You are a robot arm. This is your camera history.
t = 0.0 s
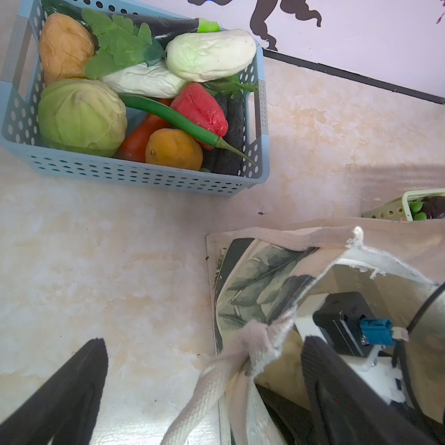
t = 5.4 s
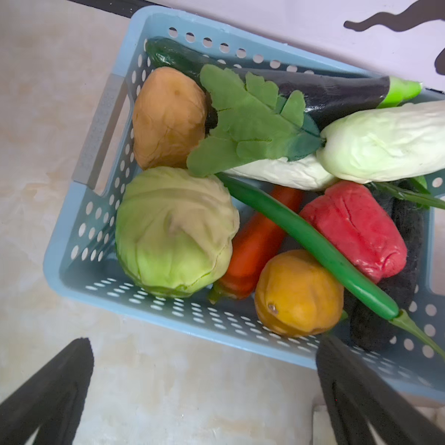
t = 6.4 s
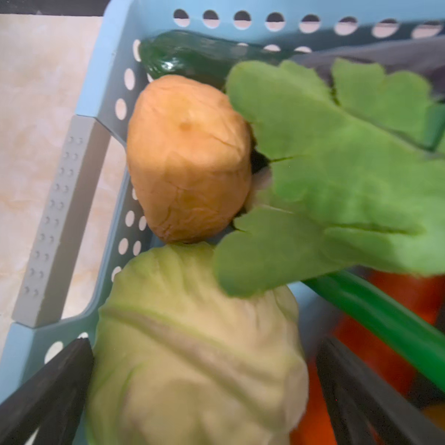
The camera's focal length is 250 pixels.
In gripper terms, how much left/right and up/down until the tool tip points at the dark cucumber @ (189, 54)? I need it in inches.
left: 0.2; up: 3.8
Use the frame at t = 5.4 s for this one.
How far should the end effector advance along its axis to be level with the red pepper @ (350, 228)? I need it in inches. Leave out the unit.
3.9
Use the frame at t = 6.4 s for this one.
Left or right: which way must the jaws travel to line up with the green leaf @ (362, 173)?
right
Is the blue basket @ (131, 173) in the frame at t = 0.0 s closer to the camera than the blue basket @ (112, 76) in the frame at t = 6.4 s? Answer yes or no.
No.
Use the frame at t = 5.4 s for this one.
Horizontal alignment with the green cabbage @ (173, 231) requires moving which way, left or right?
left
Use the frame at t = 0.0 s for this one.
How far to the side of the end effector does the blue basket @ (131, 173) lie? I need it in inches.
left: 3.2
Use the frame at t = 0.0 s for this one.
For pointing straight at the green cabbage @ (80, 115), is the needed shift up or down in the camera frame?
up
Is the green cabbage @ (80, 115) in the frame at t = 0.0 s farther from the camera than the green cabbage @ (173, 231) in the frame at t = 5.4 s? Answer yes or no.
Yes.
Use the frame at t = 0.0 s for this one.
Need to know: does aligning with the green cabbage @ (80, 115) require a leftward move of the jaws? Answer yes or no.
Yes.
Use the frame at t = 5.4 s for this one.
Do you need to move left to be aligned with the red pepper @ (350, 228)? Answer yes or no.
No.
